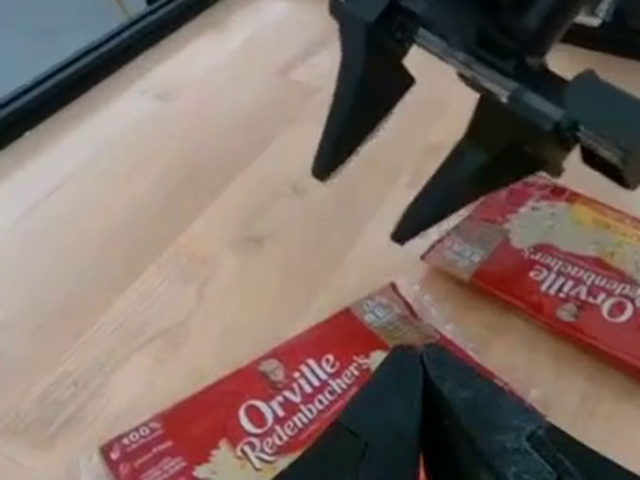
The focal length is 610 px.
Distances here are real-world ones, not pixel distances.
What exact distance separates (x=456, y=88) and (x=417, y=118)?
1.95 inches

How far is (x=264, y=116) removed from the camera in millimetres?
440

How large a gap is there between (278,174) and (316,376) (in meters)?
0.163

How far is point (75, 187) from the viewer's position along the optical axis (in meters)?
0.393

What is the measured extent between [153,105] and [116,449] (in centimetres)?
27.9

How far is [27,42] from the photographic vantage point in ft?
7.474

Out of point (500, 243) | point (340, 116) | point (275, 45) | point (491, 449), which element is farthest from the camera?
point (275, 45)

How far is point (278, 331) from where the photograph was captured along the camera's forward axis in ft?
1.007

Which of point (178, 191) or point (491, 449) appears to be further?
point (178, 191)

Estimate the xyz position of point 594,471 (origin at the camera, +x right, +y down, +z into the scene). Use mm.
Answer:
(28, 24, 59)

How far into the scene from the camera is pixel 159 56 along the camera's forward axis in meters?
0.502

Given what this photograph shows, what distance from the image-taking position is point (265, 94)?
0.461 meters

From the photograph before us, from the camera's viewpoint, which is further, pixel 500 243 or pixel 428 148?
pixel 428 148

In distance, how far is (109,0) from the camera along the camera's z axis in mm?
2501

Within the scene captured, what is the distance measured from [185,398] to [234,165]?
18.1cm

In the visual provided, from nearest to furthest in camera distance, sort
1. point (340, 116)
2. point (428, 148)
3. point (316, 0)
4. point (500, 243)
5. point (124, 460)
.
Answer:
point (124, 460) → point (340, 116) → point (500, 243) → point (428, 148) → point (316, 0)

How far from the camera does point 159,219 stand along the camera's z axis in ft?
1.211

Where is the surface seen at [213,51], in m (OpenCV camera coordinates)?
(-0.085, -0.153, 0.508)

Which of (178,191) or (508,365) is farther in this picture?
(178,191)

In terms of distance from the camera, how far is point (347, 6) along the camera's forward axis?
27.2 cm

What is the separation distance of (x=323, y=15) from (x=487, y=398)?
515 millimetres

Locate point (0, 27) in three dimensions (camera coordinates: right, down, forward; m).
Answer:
(-1.175, -0.784, 2.363)

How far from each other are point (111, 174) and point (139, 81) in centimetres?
11.0
